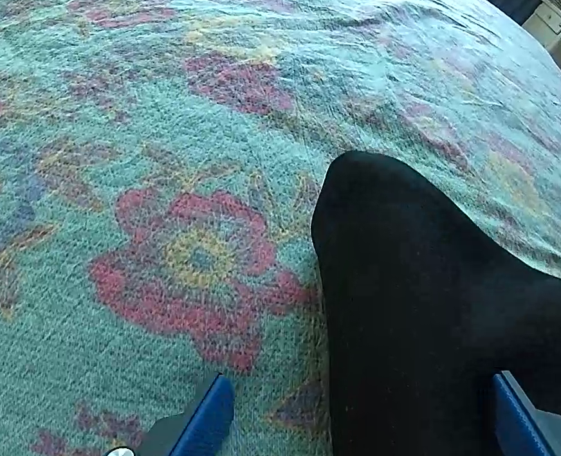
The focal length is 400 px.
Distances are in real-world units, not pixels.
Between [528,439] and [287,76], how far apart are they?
0.666 ft

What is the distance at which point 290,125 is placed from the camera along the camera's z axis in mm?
185

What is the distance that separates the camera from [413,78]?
11.37 inches

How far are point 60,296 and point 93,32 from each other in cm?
15.2

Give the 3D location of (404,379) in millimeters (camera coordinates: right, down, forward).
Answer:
(34, 42, 99)

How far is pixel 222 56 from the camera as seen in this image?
0.655 feet

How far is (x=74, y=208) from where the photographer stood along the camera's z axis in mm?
117

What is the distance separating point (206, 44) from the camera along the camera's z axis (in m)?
0.200

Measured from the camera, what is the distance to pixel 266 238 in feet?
0.457

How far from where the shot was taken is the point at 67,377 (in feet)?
0.286

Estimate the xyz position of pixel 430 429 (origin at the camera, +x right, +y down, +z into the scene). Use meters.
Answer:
(0.039, 0.055, 0.091)

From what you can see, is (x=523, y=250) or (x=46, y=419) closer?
(x=46, y=419)

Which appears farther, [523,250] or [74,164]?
[523,250]

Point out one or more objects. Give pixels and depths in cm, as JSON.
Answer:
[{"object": "black pants", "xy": [423, 358], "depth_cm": 10.3}, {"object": "bed", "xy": [101, 68], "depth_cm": 16.2}]

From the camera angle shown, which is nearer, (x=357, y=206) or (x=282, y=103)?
(x=357, y=206)

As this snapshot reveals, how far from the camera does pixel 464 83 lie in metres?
0.347

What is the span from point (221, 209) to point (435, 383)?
0.299 ft

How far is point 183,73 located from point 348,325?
0.142 meters
